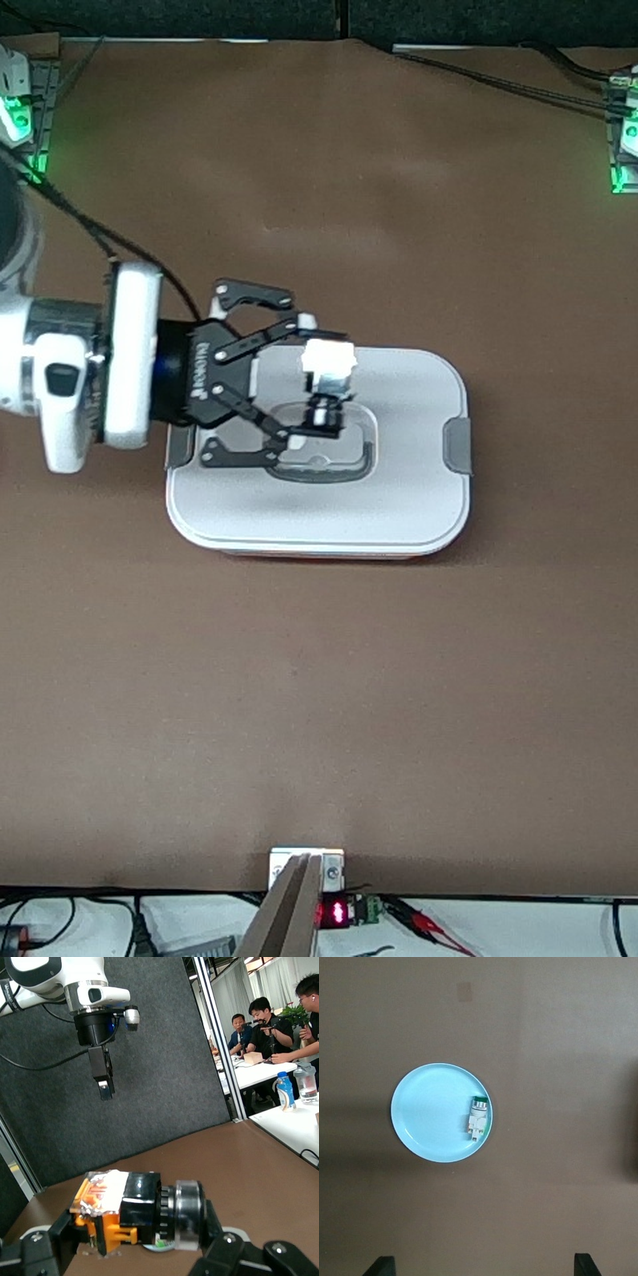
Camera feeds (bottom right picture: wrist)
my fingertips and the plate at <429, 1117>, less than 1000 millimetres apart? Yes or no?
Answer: Yes.
